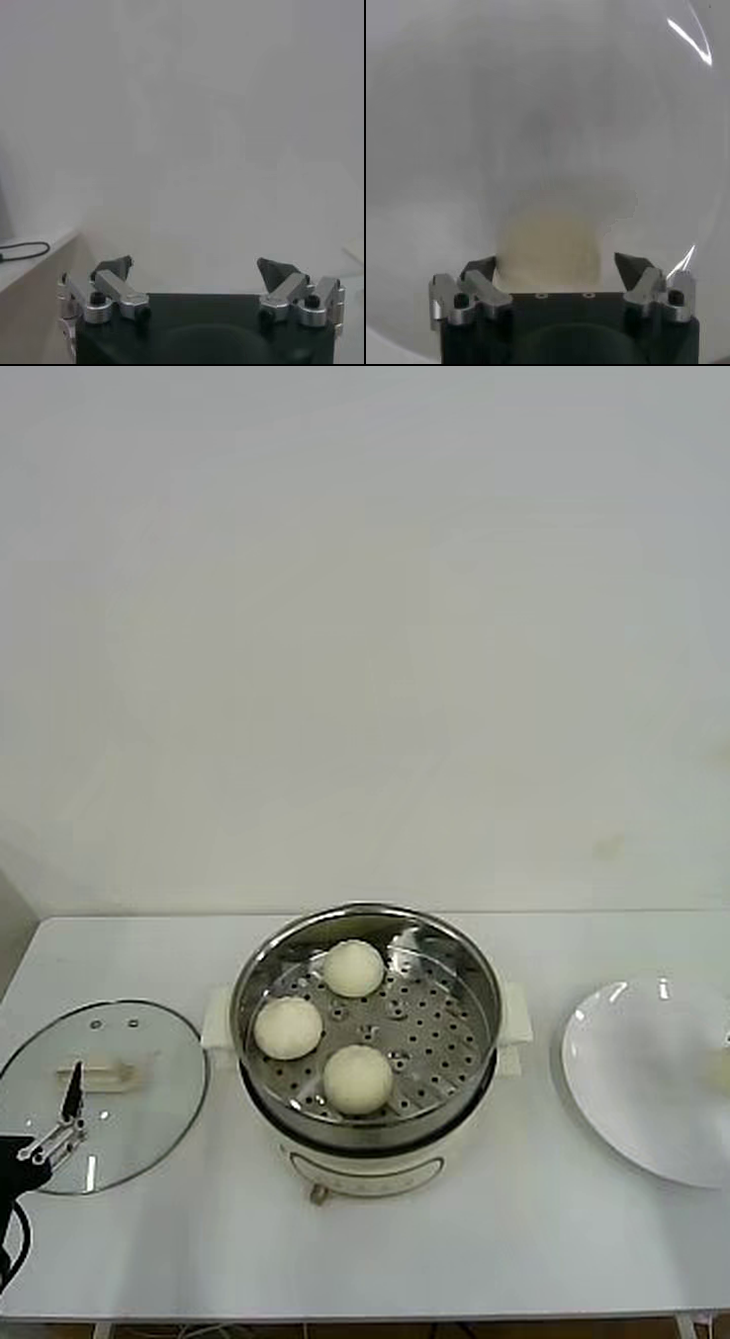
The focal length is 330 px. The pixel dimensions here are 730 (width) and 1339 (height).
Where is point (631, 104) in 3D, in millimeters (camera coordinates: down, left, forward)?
(-60, -65, 257)

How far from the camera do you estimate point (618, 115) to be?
10.02 inches

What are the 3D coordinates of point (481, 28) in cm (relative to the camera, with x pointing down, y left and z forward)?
(-10.2, 4.4, 21.8)

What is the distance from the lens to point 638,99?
0.26 meters

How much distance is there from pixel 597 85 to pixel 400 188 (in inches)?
6.20

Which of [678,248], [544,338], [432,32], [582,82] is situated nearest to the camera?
[544,338]

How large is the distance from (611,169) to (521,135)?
7.6cm

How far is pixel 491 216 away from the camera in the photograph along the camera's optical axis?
23.2 centimetres

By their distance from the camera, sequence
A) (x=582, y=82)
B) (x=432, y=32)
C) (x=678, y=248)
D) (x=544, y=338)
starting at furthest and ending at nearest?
(x=678, y=248) → (x=582, y=82) → (x=432, y=32) → (x=544, y=338)

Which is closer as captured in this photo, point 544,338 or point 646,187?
point 544,338

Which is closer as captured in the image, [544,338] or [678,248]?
[544,338]

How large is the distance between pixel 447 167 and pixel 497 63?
0.256 ft

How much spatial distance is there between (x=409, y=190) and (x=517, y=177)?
72mm

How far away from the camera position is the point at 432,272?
224 millimetres

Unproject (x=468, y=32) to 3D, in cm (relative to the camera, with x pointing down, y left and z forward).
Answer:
(-9.9, 5.3, 21.6)

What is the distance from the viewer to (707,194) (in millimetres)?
281

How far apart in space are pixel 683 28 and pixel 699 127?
0.258 feet

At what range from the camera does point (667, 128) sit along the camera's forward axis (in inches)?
10.42

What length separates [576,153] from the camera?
9.72 inches

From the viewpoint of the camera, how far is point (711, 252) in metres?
0.29

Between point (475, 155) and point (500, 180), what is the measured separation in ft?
0.08

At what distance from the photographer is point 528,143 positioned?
23.5 cm

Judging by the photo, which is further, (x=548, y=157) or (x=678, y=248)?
(x=678, y=248)
